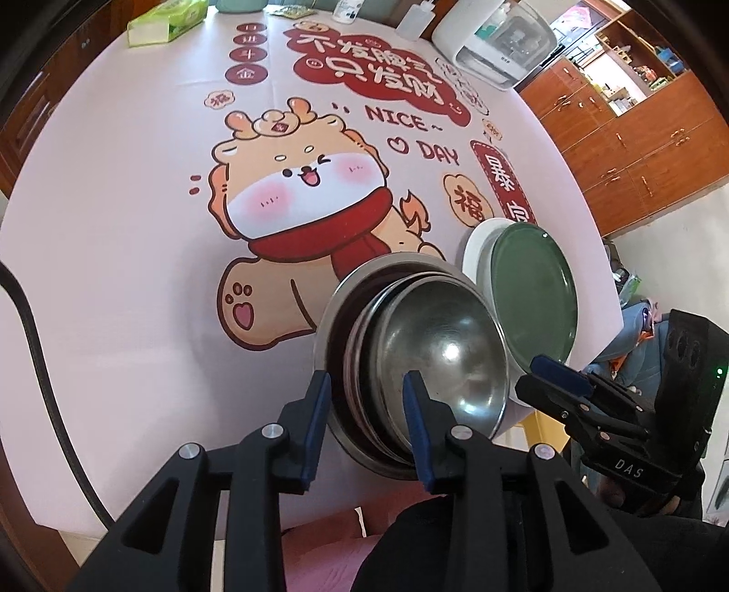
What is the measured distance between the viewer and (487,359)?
17.6 cm

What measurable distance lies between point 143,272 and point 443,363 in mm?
219

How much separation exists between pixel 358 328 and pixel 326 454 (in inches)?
4.28

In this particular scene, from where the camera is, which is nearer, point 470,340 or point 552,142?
point 470,340

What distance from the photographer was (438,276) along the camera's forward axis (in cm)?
16.1

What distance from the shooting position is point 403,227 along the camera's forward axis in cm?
25.8

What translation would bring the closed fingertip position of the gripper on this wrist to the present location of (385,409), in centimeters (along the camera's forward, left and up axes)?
(-0.5, -1.1, -1.2)

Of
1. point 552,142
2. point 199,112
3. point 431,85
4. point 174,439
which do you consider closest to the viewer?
point 174,439

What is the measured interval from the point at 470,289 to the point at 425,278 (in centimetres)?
3.8

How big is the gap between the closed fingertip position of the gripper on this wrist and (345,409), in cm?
1.7

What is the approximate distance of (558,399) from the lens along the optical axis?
0.133 metres

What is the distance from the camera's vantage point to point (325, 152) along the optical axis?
24.5cm

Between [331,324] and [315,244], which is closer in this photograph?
[331,324]

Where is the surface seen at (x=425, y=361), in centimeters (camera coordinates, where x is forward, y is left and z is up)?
(15.6, -3.6, -3.0)

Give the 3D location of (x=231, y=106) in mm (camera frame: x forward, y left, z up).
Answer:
(216, 140, 216)

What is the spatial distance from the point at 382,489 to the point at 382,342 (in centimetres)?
14.4

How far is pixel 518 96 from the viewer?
62.1cm

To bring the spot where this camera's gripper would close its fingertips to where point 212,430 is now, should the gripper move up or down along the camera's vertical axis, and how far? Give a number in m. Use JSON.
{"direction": "down", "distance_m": 0.047}

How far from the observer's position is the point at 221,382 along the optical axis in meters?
0.167

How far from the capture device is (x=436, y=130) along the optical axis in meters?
0.333

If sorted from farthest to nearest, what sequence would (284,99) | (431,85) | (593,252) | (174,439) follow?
(593,252)
(431,85)
(284,99)
(174,439)

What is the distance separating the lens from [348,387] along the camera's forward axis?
131 mm

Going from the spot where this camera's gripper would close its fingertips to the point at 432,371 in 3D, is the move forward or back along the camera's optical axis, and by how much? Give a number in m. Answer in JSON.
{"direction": "forward", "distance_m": 0.027}

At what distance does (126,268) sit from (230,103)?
20.5cm

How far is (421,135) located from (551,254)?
229mm

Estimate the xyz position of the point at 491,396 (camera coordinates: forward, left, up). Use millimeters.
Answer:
(169, -87, -59)
